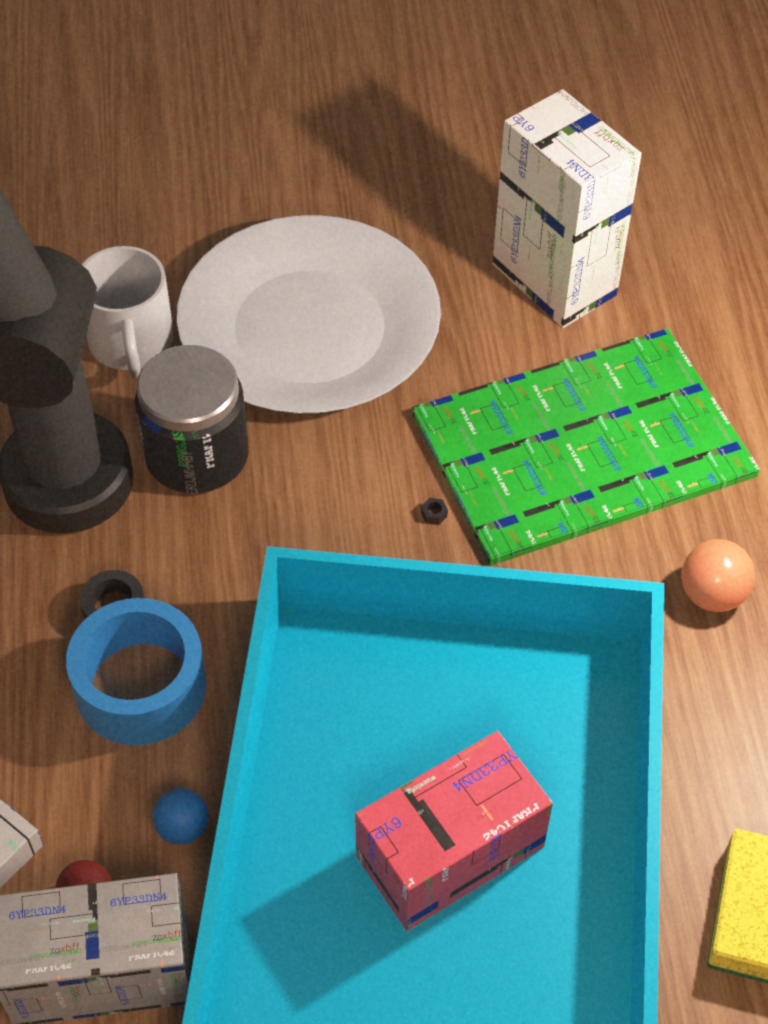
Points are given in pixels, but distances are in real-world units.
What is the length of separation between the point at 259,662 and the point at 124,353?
14.34 inches

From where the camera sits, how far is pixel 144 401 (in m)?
1.339

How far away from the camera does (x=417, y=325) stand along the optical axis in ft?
4.903

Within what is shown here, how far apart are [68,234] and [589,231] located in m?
0.491

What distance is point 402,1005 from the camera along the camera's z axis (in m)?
1.157

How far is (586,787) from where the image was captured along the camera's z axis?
1.252 meters

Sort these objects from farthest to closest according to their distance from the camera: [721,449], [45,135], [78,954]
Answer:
1. [45,135]
2. [721,449]
3. [78,954]

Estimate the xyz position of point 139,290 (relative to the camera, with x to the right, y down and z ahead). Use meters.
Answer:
(-0.217, -0.197, 1.507)

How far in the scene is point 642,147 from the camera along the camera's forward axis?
1650 millimetres

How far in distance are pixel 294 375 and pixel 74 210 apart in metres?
0.295

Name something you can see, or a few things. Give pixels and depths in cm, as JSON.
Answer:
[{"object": "book", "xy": [582, 445], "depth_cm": 142.5}]

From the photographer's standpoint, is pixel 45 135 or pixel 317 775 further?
pixel 45 135

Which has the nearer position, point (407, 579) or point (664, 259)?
point (407, 579)

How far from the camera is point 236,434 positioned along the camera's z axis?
1.372m

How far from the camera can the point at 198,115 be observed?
65.87 inches

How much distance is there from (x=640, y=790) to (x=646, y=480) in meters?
0.293

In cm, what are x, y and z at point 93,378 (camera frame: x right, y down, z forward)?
(-25.3, -11.6, 147.9)

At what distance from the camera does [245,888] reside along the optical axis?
3.955 ft
